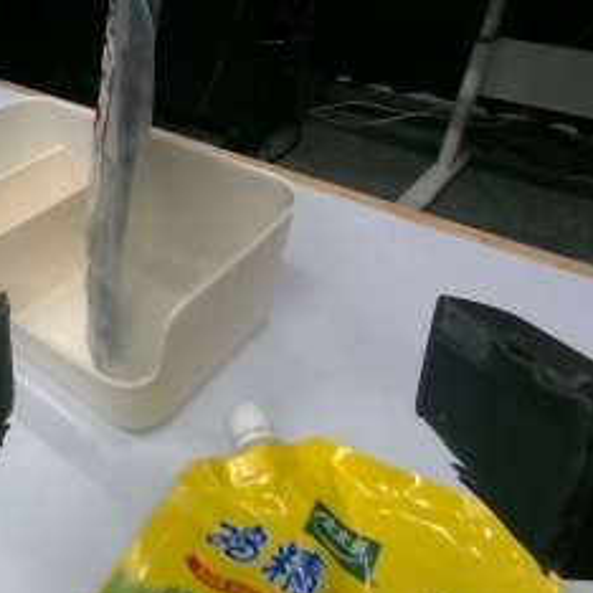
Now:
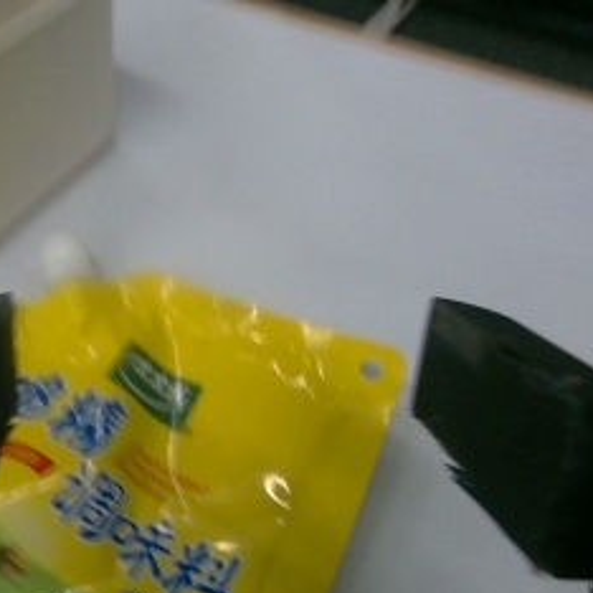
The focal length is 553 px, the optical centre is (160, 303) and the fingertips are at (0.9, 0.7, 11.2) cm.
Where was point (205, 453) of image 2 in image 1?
out of view
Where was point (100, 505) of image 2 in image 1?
out of view
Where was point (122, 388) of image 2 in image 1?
[318, 542]
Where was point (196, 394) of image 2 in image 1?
[377, 551]
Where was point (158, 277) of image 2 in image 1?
[332, 444]
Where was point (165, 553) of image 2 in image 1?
out of view
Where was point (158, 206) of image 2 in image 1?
[310, 377]
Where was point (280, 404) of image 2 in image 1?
[452, 565]
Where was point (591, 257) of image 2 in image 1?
out of view
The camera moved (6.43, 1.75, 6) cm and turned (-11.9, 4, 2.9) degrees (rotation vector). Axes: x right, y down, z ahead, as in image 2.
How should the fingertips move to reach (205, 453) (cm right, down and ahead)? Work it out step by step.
In image 1: out of view, so can't triangulate
Depth ≈ 17.2 cm
Right of the camera = (x - centre x) × depth / focal length = (205 - 160) × 17.2 / 553 = 1.4 cm
Down from the camera = (y - centre y) × depth / focal length = (453 - 303) × 17.2 / 553 = 4.7 cm
Offset = (right, down, depth) - fingertips = (1.4, 4.7, 17.2) - (0.9, 0.7, 11.2) = (0.5, 4.0, 6.0) cm
Between the fingers? no
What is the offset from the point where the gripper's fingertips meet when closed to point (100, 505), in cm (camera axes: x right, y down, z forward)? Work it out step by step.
In image 1: out of view, so can't triangulate
Depth ≈ 16.0 cm
Right of the camera = (x - centre x) × depth / focal length = (100 - 160) × 16.0 / 553 = -1.7 cm
Down from the camera = (y - centre y) × depth / focal length = (505 - 303) × 16.0 / 553 = 5.8 cm
Offset = (right, down, depth) - fingertips = (-1.7, 5.8, 16.0) - (0.9, 0.7, 11.2) = (-2.6, 5.1, 4.8) cm
Between the fingers? no
